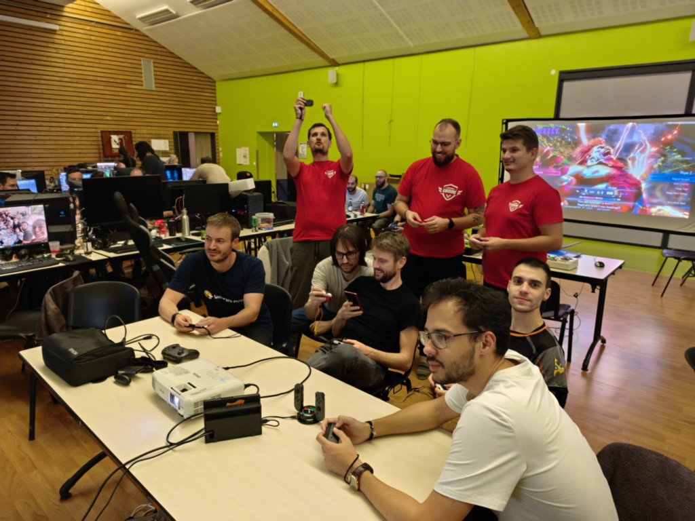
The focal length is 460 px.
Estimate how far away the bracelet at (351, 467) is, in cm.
130.5
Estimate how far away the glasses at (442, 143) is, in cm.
288.7
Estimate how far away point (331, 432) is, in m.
1.39
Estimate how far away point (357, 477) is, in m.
1.22
